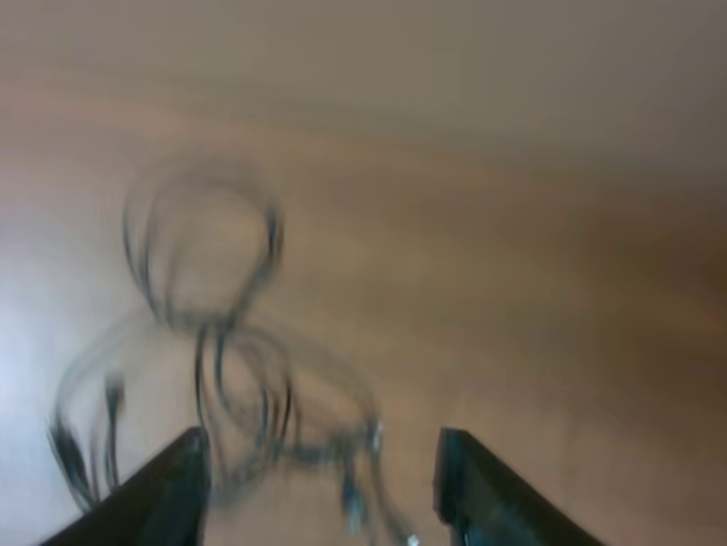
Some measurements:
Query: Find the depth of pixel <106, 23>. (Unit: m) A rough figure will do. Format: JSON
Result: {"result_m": 0.51}
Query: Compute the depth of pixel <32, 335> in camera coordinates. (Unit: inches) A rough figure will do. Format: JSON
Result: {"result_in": 15}
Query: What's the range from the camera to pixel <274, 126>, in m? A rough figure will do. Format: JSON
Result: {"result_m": 0.55}
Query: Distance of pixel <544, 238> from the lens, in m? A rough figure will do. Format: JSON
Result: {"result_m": 0.51}
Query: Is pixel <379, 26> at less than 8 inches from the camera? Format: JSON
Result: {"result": false}
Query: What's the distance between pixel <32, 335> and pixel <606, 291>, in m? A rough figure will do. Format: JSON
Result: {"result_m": 0.52}
